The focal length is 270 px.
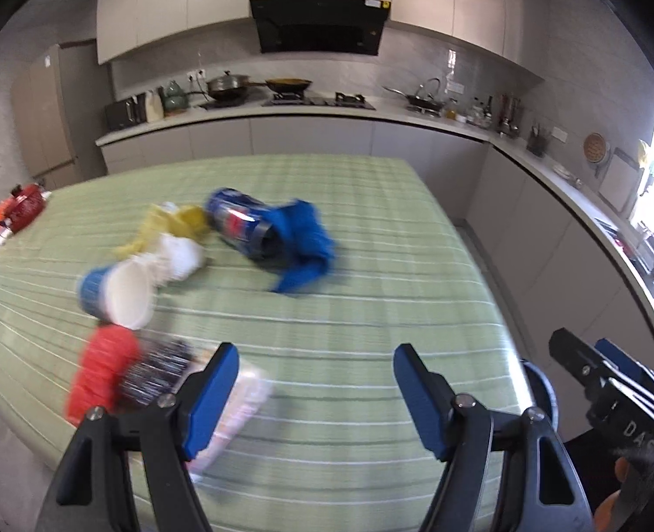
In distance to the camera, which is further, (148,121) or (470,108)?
(470,108)

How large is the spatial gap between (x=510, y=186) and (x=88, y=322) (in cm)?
190.2

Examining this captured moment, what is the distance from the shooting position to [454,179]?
1.700m

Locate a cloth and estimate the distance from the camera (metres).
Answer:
(304, 243), 0.293 metres

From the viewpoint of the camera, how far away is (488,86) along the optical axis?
1.562 metres

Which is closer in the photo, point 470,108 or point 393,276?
point 393,276

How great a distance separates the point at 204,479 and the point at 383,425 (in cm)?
15.2

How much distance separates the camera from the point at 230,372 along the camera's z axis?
99 mm

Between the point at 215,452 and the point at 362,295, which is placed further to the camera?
the point at 362,295

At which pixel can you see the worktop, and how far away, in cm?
(365, 286), 30.0 cm

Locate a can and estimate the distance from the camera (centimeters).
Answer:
[240,228], 28.7 centimeters

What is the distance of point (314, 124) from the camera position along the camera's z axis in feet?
4.780

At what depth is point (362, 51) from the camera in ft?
4.863

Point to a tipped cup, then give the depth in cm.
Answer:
(118, 293), 20.6 cm

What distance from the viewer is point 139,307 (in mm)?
237

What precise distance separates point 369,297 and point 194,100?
2.330 metres

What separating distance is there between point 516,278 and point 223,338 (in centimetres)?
164.1

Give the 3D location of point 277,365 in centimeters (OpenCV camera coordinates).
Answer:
(-4.4, 8.9, 22.3)

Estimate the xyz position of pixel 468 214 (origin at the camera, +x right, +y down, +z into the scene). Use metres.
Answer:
(1.127, -0.412, 1.871)

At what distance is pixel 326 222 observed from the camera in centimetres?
39.0

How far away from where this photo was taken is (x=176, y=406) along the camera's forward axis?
6.4 cm
